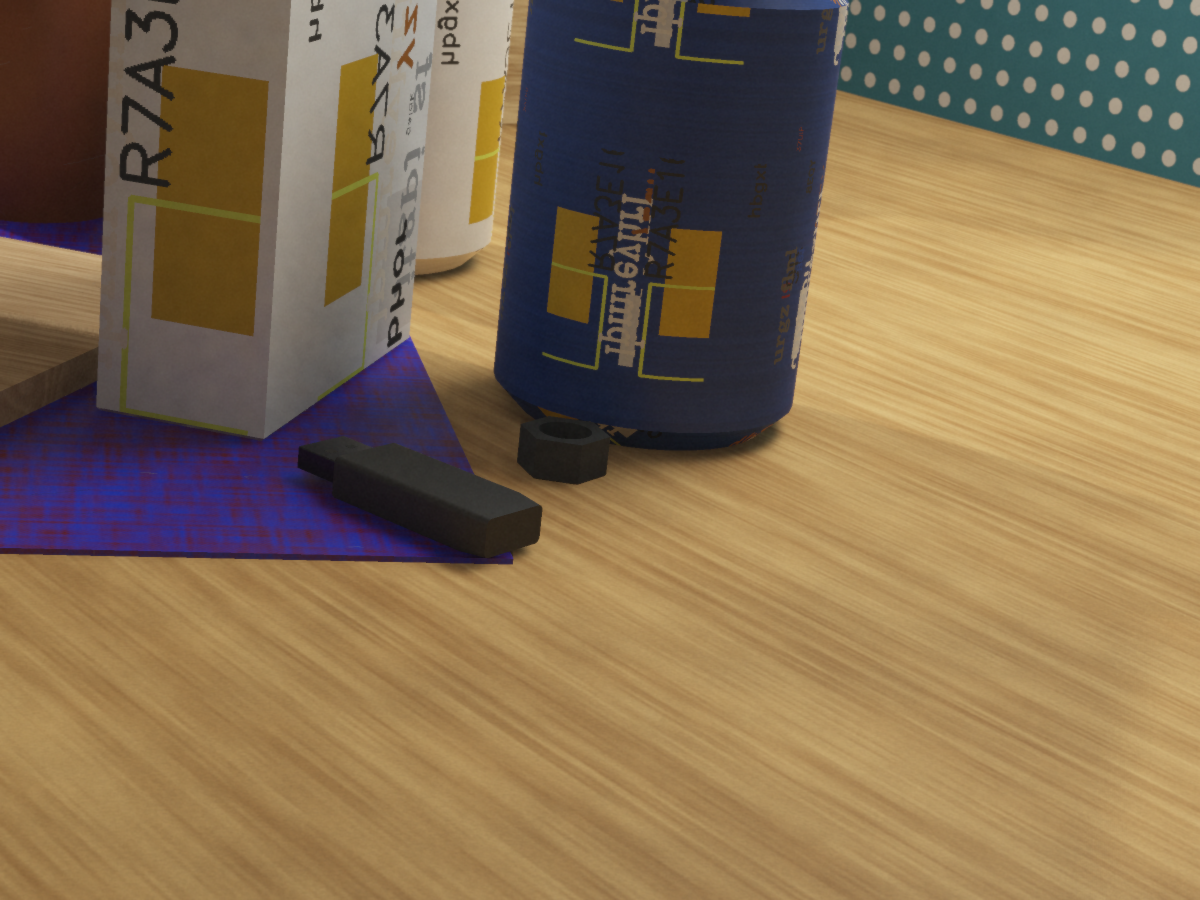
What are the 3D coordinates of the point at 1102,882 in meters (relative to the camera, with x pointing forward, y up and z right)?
(0.312, -0.060, 0.070)

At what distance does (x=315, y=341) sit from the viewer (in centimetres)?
46.6

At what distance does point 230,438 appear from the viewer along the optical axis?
44.8cm

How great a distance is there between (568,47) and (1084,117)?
478 millimetres

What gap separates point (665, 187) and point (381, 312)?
8.6cm

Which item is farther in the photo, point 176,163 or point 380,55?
point 380,55

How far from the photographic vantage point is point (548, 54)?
457 millimetres

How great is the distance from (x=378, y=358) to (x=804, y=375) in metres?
0.105

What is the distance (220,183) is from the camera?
0.434m

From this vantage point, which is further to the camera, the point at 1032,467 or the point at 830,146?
the point at 830,146

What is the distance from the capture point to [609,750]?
335 millimetres

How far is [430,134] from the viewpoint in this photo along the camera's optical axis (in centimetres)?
57.1

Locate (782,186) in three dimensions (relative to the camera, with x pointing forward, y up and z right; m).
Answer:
(0.458, 0.054, 0.037)

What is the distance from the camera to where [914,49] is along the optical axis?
94.7 cm

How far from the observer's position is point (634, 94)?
17.54 inches

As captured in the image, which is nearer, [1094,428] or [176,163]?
[176,163]

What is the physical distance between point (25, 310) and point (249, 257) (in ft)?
0.263
